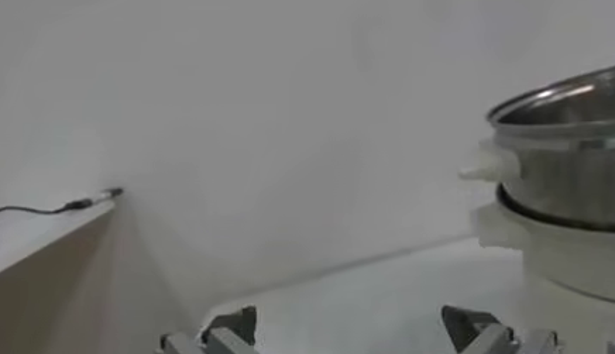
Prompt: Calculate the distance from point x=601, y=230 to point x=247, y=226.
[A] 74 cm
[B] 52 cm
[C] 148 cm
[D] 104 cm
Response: [B]

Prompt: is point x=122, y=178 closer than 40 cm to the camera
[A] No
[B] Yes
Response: [A]

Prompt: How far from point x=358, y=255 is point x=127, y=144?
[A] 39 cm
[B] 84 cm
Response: [A]

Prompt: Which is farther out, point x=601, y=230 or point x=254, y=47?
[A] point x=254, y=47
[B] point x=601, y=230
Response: [A]

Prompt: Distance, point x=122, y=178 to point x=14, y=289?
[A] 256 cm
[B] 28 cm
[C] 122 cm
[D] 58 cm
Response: [B]

